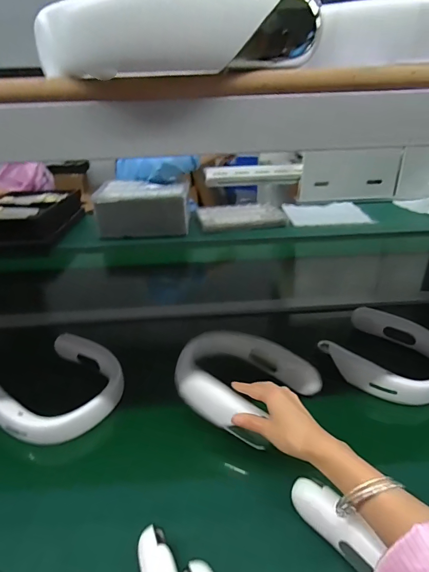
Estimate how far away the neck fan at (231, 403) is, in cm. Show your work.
Opposite edges: (205, 333), (312, 395)
True size: about 19.5 cm
Apparent size = sqrt((312 - 205)^2 + (395 - 333)^2) = 124 px
Focal length: about 360 px
Distance from the camera = focal length * true size / apparent size = 360 * 19.5 / 124 = 56.6 cm
